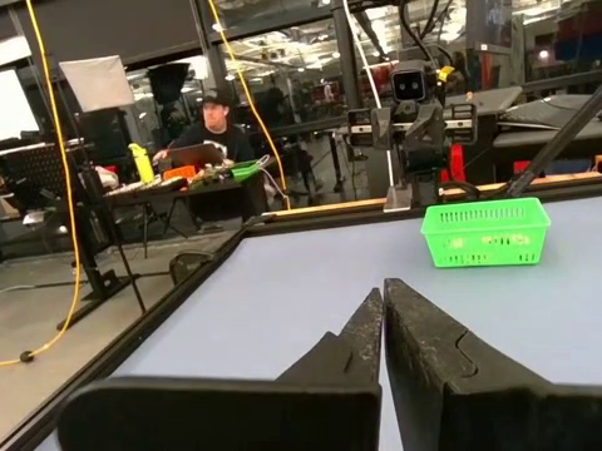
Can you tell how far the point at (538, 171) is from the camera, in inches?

Approximately 25.9 in.

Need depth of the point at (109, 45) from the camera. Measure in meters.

Approximately 3.002 m.

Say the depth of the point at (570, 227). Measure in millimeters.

Approximately 552 mm.

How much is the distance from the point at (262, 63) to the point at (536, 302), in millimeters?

Approximately 2933 mm.

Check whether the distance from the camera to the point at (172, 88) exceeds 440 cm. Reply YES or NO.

NO.

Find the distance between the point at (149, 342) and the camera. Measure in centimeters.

Approximately 50.4 cm.

